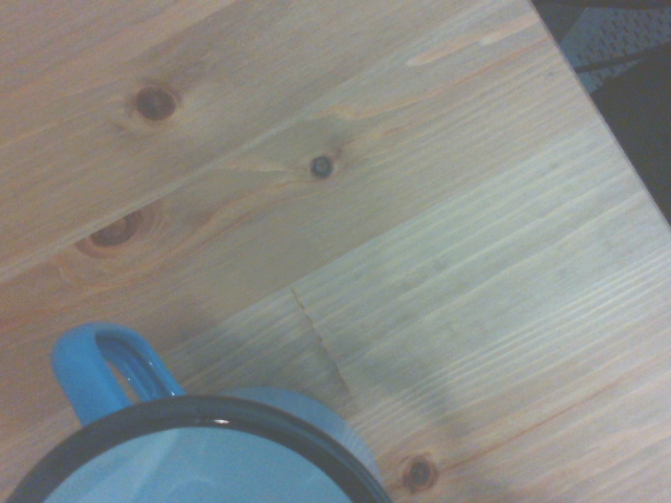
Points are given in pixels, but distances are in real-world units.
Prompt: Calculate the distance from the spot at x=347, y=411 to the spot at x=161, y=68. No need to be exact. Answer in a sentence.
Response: Measured point to point, the spot at x=347, y=411 and the spot at x=161, y=68 are 13 cm apart.

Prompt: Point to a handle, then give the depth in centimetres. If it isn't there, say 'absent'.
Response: x=100, y=369, 14 cm

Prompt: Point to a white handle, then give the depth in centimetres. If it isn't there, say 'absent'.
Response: absent

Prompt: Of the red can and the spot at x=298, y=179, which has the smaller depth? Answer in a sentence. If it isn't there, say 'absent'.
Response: absent

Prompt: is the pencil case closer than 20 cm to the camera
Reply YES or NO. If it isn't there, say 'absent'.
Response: absent

